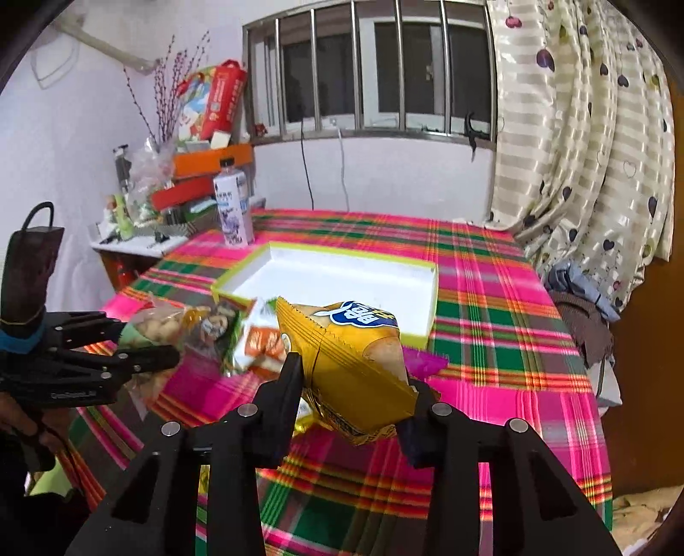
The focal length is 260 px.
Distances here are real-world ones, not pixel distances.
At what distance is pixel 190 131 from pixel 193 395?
0.855 metres

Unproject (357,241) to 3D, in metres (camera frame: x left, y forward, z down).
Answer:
(-0.031, 0.511, -0.097)

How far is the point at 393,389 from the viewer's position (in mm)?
86

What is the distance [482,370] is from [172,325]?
0.288m

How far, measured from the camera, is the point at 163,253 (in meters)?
0.560

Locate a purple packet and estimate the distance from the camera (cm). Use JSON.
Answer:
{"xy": [421, 362], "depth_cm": 21.5}

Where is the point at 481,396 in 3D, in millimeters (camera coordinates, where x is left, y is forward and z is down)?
(-133, 211, 100)

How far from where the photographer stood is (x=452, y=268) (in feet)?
1.348

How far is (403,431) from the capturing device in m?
0.079

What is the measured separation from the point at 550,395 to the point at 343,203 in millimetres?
819

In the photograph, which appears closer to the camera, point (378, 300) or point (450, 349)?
point (450, 349)

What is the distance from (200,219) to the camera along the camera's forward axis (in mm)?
646

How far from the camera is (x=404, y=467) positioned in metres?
0.165

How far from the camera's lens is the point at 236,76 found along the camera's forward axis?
629 millimetres

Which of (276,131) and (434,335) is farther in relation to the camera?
(276,131)

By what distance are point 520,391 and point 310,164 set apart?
86.8 cm

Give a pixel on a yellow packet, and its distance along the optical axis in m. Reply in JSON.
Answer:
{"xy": [355, 355], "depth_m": 0.094}

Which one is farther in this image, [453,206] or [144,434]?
[453,206]

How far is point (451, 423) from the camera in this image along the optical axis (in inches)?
2.71
